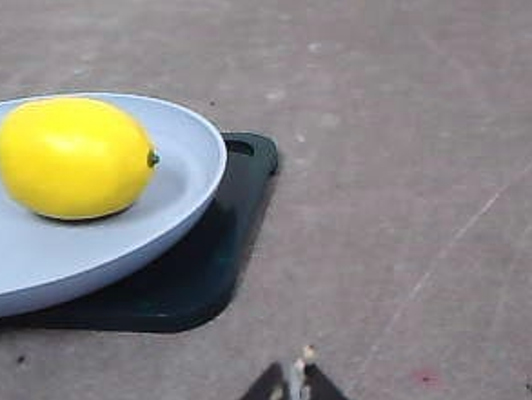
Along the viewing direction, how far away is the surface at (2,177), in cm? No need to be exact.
38 cm

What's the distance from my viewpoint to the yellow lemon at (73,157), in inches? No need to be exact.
14 in

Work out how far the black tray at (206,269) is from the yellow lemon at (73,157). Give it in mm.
76 mm

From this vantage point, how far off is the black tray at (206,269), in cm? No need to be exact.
36 cm

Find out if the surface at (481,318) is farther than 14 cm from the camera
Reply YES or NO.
YES

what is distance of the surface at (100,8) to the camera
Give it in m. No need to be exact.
0.72 m

